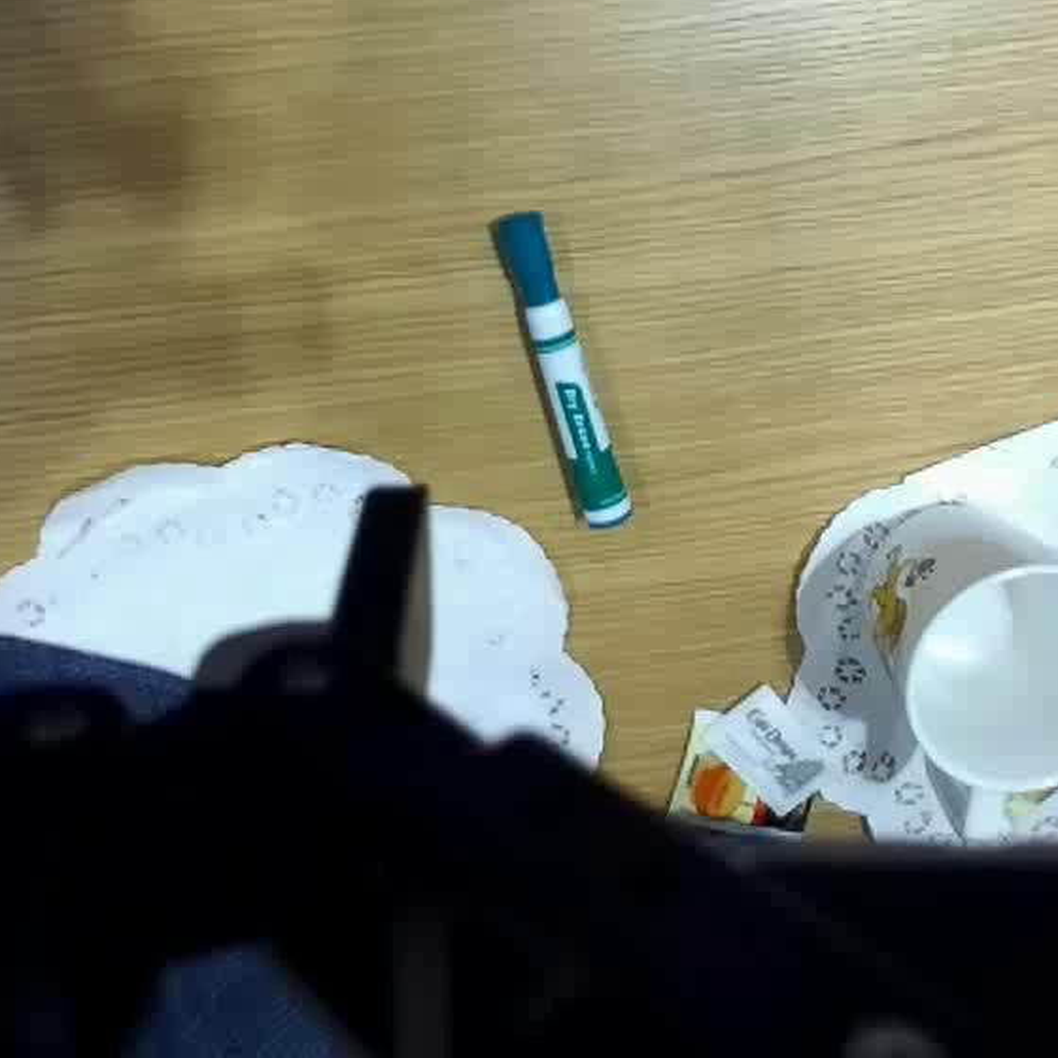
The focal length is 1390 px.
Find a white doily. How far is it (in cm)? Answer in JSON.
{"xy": [189, 554], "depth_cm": 56.5}
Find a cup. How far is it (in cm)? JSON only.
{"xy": [1021, 648], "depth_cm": 58.3}
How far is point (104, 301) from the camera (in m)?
0.534
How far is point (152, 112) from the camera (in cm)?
51.4
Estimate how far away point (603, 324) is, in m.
0.555
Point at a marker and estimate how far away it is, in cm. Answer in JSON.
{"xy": [599, 497], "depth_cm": 55.6}
